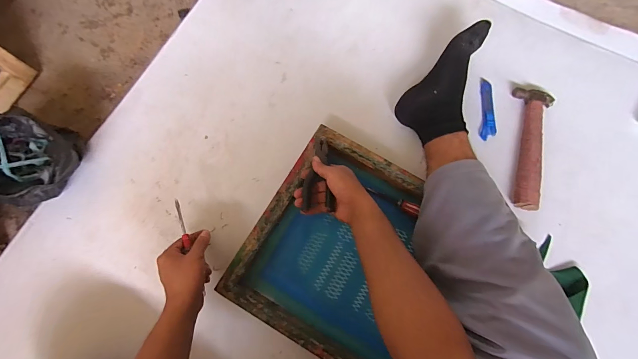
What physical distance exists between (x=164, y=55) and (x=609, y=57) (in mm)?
932

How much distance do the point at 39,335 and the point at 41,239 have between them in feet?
0.549

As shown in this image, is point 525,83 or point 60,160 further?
point 525,83

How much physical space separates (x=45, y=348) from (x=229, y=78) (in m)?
0.590

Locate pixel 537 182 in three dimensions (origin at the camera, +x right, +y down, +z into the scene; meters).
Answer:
(0.409, 0.006, 0.578)

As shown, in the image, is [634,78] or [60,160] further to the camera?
[634,78]

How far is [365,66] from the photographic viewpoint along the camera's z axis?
0.668 meters

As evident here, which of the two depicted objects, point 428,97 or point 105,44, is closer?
point 428,97

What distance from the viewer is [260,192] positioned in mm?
615

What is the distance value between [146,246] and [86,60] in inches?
17.65

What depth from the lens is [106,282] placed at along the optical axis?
22.33 inches

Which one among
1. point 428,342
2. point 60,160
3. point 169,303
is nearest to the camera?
point 428,342

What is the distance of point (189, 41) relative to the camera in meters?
0.677

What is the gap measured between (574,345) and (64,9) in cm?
111.4

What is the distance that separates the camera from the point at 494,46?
67.9cm

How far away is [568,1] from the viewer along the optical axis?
735mm

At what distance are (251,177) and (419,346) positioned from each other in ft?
1.351

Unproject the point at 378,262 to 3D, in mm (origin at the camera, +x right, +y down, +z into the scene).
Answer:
(83, 116, 431)

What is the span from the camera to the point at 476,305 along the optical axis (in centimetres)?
41.5

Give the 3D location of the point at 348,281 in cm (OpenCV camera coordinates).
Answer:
(5.5, 19.0, 57.8)

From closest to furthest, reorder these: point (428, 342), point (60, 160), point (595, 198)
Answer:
point (428, 342)
point (60, 160)
point (595, 198)

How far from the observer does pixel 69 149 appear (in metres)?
0.548

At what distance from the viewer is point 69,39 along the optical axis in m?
0.700
